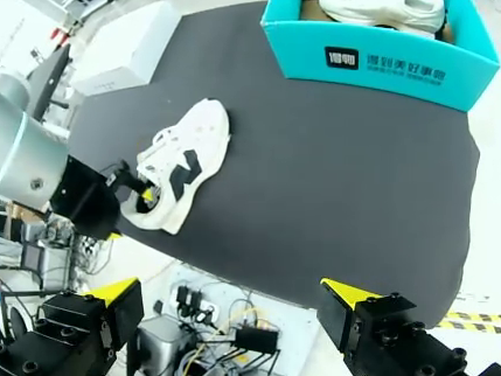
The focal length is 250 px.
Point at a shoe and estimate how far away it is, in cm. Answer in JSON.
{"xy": [187, 153], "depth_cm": 43.6}
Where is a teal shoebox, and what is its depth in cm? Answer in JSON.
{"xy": [405, 63], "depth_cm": 27.8}
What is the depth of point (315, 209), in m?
0.398
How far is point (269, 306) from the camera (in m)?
1.020
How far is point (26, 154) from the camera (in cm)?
18.7
